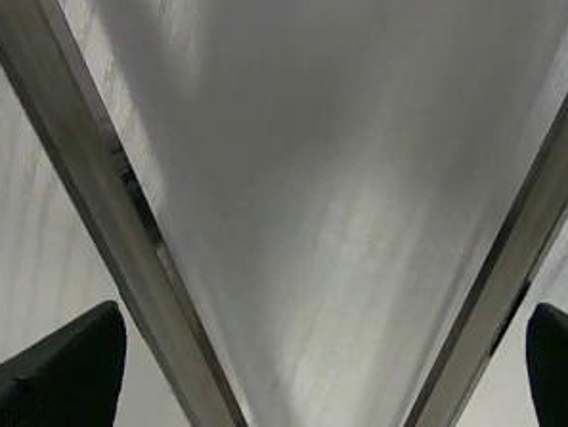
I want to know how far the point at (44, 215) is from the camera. Somewhere near 6.1 inches.
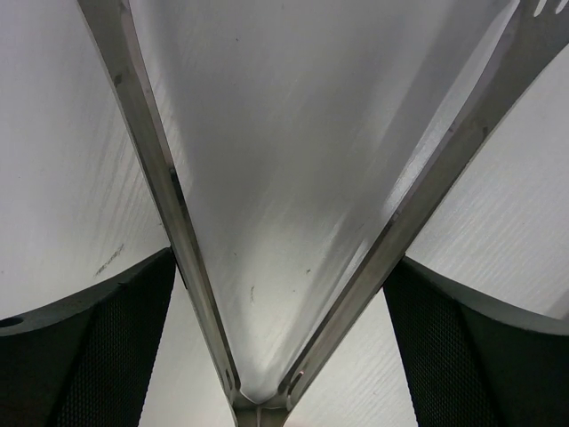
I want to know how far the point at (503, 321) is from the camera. Somewhere near 3.0 inches.
